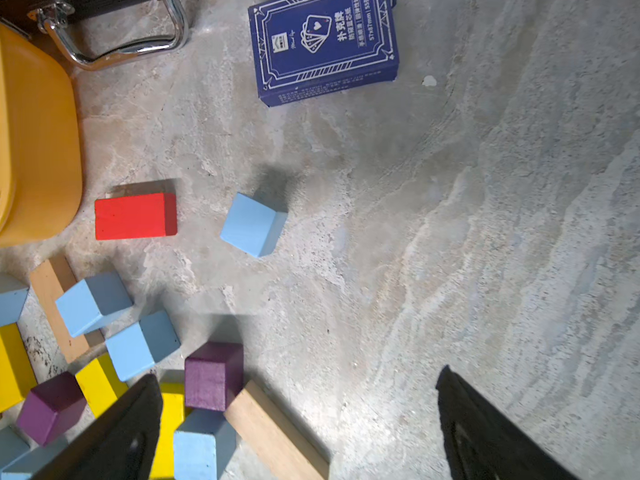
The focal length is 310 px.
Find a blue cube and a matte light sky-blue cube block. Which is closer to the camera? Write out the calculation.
Blue cube: at (253, 223), depth ≈ 18.9 cm
Matte light sky-blue cube block: at (96, 300), depth ≈ 21.1 cm
Compare the depths: 18.9 < 21.1
Closer to the camera: blue cube
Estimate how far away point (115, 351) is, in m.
0.206
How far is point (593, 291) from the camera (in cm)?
17.7
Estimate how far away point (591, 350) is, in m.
0.177
